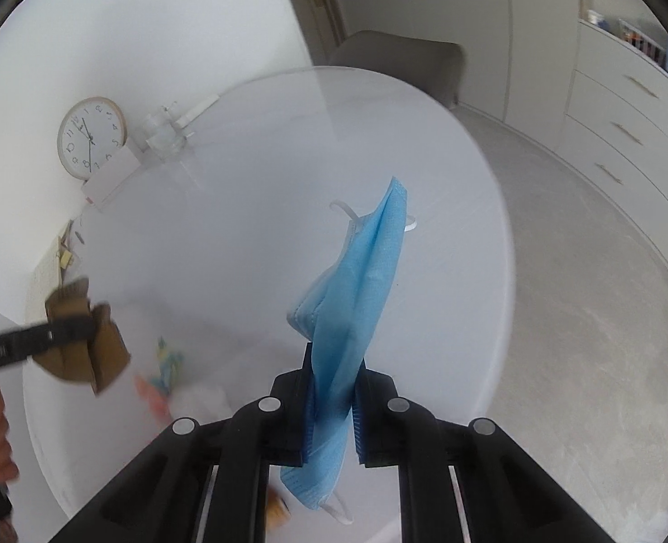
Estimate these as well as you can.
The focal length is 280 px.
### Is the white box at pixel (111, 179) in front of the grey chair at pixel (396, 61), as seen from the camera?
Nope.

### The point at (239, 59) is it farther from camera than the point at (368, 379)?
Yep.

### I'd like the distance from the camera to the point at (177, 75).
57 centimetres.

